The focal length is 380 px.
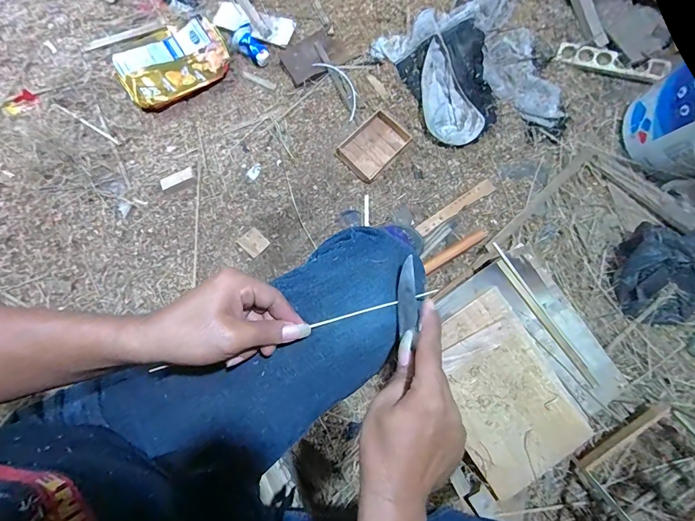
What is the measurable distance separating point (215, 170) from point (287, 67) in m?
0.339

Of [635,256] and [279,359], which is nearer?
[279,359]

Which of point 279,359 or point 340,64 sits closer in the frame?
point 279,359

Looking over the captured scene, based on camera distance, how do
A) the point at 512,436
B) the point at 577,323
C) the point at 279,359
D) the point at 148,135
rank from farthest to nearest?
1. the point at 148,135
2. the point at 577,323
3. the point at 512,436
4. the point at 279,359

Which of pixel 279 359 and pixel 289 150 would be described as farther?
pixel 289 150

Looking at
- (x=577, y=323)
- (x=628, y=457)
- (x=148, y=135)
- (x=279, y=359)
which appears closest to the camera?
(x=279, y=359)

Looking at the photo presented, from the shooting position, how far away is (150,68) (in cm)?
99.9

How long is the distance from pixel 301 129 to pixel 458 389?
0.722 m

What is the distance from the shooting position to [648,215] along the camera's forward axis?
930mm

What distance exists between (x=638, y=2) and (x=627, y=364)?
976 millimetres

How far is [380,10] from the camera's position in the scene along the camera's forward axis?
1.036 meters

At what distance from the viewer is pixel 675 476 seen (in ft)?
2.603

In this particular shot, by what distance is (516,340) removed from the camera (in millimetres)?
618

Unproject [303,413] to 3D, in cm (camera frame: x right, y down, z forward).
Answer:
(-4.6, 15.7, 39.1)

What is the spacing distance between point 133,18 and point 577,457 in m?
1.536

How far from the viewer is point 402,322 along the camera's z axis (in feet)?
1.185

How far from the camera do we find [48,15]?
1063mm

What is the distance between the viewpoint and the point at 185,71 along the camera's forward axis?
1008 mm

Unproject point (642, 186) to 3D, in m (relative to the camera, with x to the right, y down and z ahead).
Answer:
(0.736, -0.185, 0.950)

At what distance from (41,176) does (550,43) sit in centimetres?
135.5

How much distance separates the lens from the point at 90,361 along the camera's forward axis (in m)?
0.310

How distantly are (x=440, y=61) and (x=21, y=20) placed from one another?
1.158m

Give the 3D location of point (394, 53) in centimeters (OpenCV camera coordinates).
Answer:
(12.0, -53.1, 97.5)
